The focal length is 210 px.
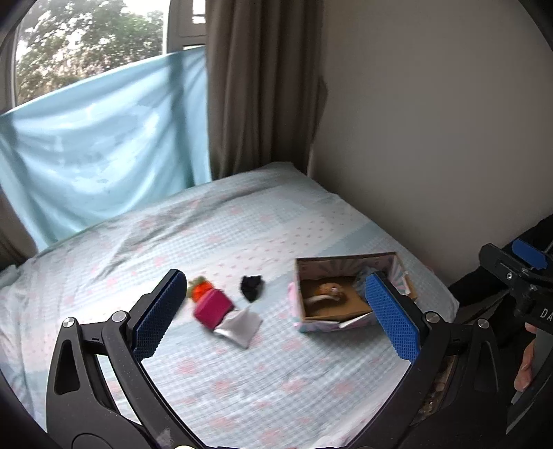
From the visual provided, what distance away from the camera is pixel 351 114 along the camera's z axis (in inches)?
34.05

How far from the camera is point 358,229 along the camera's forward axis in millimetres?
781

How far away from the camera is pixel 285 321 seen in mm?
509

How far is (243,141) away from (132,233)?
61.9 cm

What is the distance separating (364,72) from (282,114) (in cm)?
47.0

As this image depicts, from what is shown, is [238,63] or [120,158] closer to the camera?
[238,63]

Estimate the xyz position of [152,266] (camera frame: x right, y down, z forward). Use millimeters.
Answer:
(-401, 174, 590)

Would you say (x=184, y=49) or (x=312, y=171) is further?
(x=312, y=171)

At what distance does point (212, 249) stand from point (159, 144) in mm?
619

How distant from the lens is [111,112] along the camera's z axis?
0.645 metres

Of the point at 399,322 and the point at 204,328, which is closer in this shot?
the point at 399,322

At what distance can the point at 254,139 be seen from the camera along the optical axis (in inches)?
38.92

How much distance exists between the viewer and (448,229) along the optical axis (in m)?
0.640

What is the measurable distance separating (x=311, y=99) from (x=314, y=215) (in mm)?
595

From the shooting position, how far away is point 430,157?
0.632 meters

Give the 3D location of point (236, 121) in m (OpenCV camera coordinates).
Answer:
(-0.175, -0.392, 0.849)

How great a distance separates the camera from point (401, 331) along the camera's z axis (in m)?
0.069

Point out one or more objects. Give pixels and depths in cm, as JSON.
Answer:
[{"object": "orange plush", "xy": [200, 289], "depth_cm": 50.3}, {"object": "grey pouch", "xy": [240, 326], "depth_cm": 46.4}, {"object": "bed", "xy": [242, 228], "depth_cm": 75.0}, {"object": "black fabric wad", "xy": [252, 287], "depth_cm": 55.5}, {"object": "pink cube", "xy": [211, 307], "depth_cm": 47.1}]
